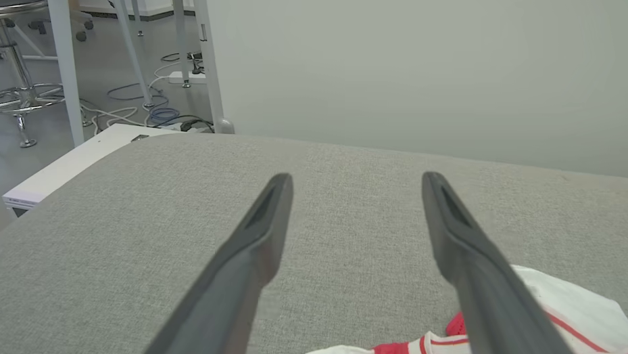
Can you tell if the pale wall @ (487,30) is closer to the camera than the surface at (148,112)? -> yes
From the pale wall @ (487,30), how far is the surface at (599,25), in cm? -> They're about 18.0 centimeters apart.
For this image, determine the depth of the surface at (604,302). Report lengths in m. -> That's 0.234 meters.
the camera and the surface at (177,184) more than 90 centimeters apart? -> no
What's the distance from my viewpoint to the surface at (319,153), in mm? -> It's roughly 452 millimeters from the lens.
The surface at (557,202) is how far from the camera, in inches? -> Its depth is about 14.3 inches.
